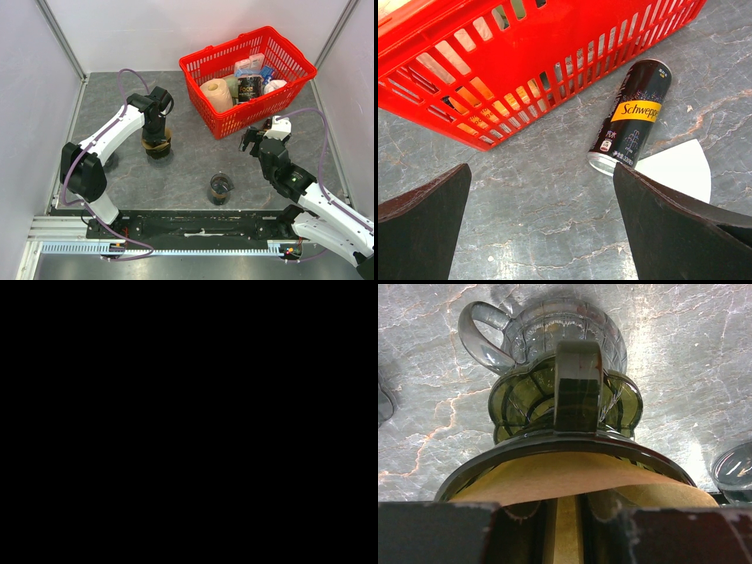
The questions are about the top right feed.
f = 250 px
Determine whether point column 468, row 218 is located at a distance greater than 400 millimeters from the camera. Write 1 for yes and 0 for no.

0

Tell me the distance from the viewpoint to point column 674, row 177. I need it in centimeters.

Looks like 31.9 centimeters.

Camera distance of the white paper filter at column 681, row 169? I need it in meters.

Estimated at 0.322 meters.

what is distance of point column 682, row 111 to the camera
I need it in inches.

Around 13.8 inches.

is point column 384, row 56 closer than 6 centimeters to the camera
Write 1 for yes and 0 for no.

0

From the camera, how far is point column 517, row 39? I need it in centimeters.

Around 20.6 centimeters.

